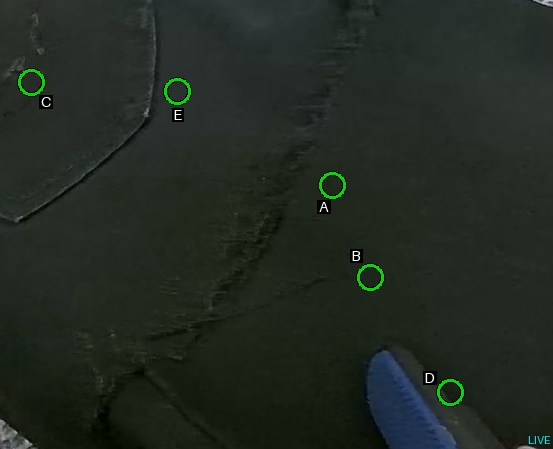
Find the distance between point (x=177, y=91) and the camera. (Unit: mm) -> 176 mm
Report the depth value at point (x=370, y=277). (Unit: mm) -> 133 mm
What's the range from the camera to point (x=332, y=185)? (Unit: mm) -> 149 mm
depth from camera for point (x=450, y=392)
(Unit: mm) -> 113 mm
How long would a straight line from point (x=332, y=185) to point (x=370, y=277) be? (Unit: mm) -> 31 mm
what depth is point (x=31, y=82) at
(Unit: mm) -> 191 mm
